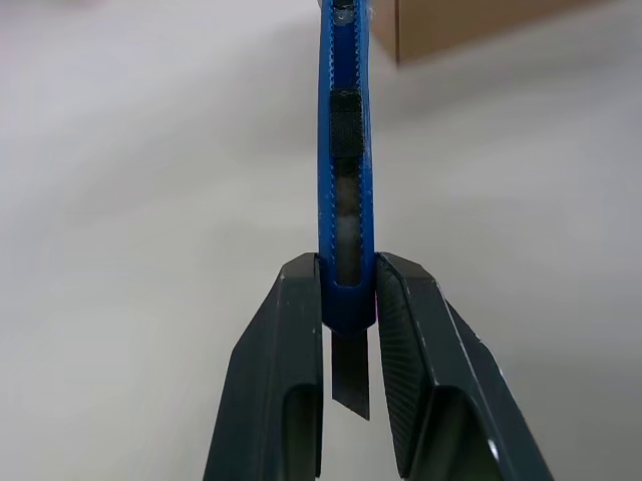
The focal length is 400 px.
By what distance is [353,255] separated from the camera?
9.1 centimetres

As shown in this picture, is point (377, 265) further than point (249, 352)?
Yes

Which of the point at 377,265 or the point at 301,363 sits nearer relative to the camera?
the point at 301,363

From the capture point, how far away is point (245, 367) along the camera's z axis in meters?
0.062

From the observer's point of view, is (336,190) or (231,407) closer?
(231,407)

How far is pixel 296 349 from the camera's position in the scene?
0.206ft

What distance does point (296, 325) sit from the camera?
0.066 metres

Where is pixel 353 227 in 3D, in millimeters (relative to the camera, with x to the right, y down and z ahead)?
(8, -3, 92)

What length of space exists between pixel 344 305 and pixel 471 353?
33mm

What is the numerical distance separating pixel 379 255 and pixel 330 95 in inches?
1.68

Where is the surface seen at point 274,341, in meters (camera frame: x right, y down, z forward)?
(-0.007, 0.016, 0.064)

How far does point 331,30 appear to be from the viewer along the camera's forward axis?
10.7 centimetres

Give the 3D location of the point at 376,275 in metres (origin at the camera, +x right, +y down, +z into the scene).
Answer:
(0.013, 0.008, 0.090)

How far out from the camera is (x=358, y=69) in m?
0.104

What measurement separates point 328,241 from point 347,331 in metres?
0.021

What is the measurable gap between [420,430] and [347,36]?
9.7 cm

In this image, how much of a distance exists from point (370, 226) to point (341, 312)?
0.021 metres

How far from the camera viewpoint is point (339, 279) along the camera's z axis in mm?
90

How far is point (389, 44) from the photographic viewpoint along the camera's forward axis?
213mm

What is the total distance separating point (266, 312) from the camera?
0.070 meters
